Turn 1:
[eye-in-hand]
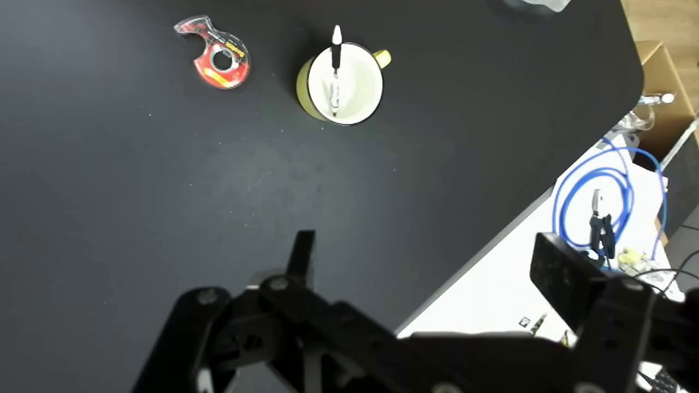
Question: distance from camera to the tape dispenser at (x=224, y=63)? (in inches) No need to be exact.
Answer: 19 inches

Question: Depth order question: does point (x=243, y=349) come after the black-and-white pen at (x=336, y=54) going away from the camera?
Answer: nope

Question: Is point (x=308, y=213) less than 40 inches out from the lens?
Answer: yep

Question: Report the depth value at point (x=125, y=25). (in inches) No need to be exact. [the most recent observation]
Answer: 18 inches

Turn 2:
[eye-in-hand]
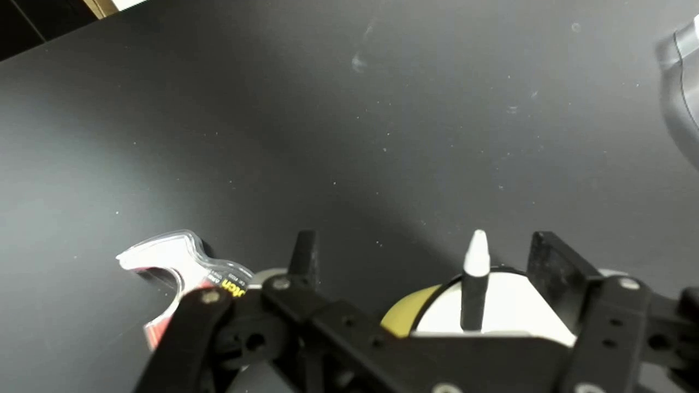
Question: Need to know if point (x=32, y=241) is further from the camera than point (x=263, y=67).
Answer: nope

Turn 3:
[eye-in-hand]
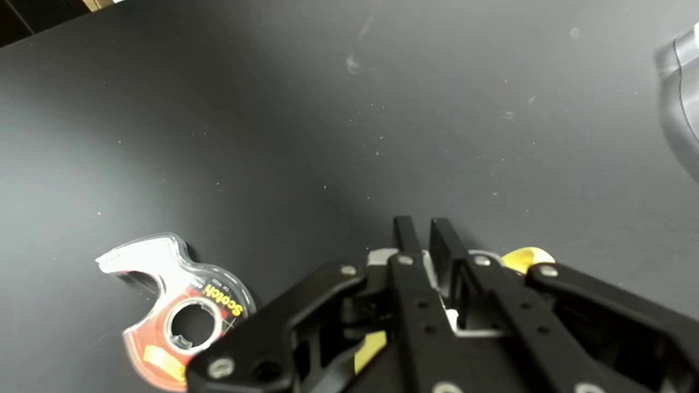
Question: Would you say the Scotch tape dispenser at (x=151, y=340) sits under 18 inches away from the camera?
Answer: yep

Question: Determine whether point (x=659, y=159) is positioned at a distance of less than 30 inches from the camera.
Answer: yep

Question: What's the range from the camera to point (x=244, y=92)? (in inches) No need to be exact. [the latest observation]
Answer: 11 inches

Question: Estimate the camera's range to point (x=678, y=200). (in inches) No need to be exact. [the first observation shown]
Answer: 51 inches

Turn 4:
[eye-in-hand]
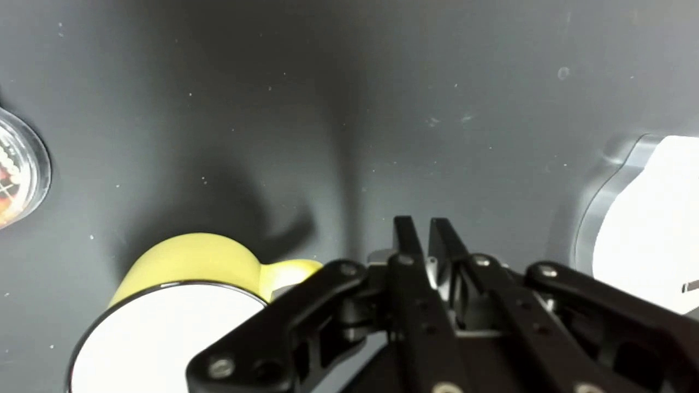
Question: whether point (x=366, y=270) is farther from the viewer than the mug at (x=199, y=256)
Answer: nope

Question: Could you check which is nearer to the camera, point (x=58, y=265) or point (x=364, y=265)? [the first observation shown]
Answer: point (x=58, y=265)

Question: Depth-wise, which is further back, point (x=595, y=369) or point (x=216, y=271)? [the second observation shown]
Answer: point (x=216, y=271)

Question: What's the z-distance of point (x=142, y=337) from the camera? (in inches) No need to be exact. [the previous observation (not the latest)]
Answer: 8 inches

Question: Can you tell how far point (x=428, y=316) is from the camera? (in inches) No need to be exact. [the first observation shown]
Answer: 28 inches

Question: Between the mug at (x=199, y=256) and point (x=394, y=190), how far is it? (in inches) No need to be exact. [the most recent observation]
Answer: 5 inches

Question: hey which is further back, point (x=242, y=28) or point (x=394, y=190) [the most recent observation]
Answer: point (x=394, y=190)

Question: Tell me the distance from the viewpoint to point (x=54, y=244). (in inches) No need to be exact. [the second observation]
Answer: 9 inches

